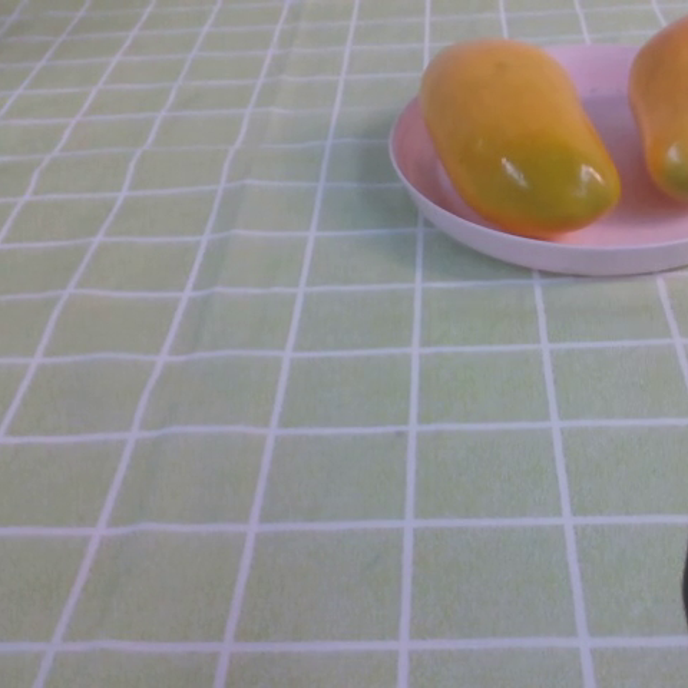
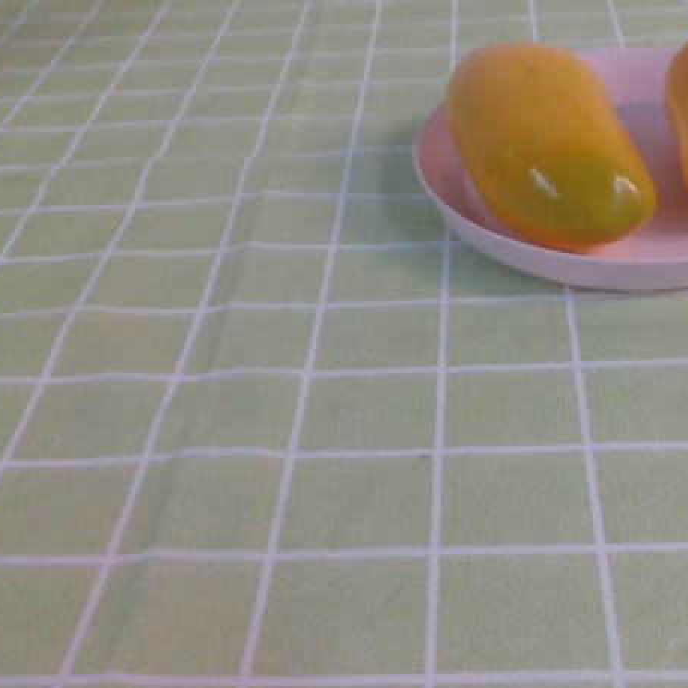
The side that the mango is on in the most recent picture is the right.
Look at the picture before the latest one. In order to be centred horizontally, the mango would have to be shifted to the left.
